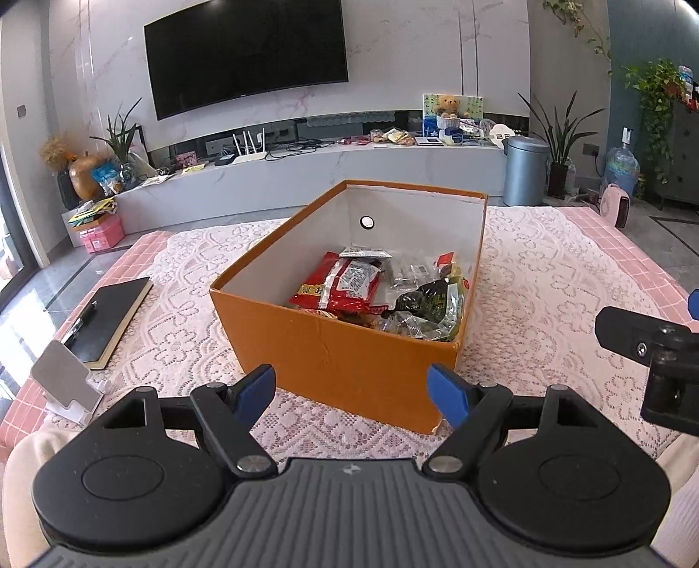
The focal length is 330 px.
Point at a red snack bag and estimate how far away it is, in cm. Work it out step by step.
Position in the image: (343, 285)
Edges: (307, 277), (374, 294)
Span in pixels = √((374 - 307)² + (294 - 277)²) = 69 px
Physical span ≈ 8.0 cm
Depth = focal length · physical span / span in pixels = 330 · 8.0 / 69 = 38.3 cm
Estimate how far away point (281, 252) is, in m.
0.353
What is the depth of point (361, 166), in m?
1.682
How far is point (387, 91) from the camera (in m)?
1.644
